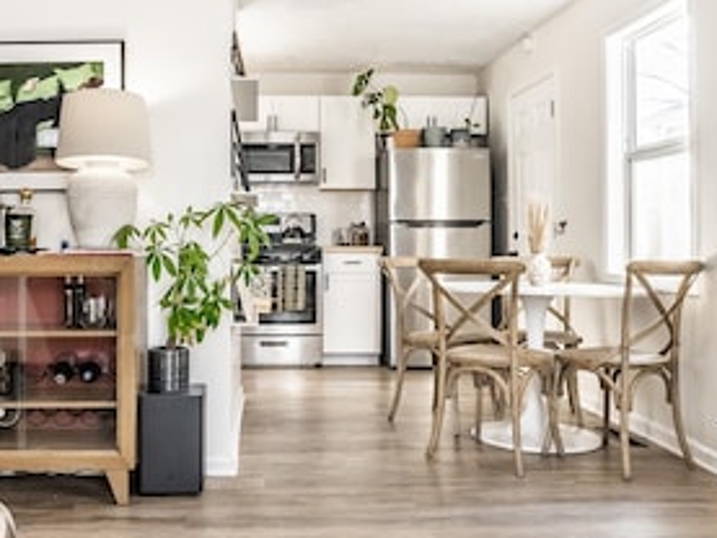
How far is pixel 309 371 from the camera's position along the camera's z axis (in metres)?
6.79

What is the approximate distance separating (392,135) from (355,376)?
6.74ft

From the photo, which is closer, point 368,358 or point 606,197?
point 606,197

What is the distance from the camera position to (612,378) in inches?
171

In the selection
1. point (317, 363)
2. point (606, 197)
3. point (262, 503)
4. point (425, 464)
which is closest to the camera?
point (262, 503)

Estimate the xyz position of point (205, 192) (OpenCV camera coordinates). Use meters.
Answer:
(-0.68, -0.34, 3.58)

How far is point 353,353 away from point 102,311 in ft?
13.2

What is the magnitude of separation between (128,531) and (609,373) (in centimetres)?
253

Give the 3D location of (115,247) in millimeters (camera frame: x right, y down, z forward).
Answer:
(-1013, -91, 3321)

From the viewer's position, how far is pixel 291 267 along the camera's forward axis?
704 centimetres

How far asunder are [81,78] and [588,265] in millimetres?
3250

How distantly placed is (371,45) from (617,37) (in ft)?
6.71

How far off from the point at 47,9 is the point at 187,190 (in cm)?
100

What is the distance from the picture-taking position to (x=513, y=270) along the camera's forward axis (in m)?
3.79

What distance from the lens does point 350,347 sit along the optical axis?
708cm

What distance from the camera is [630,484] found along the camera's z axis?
11.9 feet

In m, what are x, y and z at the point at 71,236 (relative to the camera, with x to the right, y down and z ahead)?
(-1.26, -0.14, 3.49)

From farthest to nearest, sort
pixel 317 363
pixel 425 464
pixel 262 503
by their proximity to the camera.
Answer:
1. pixel 317 363
2. pixel 425 464
3. pixel 262 503

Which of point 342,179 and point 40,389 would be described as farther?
point 342,179

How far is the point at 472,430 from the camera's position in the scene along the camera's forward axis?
455 centimetres

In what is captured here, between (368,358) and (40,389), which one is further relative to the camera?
(368,358)

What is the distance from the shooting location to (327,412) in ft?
16.4

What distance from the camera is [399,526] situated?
298 cm
